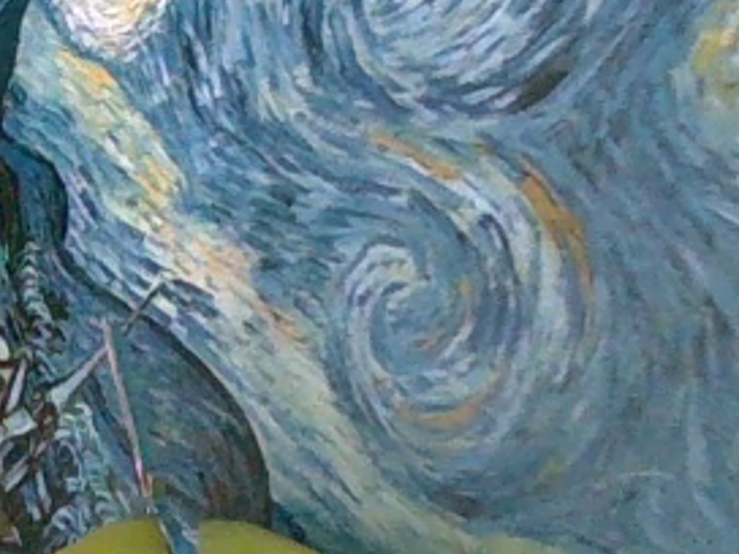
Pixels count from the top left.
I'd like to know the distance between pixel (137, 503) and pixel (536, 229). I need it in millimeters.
52

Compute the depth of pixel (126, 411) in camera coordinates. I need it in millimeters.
114

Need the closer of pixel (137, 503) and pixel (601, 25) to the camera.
pixel (601, 25)

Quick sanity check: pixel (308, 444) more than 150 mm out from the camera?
nope

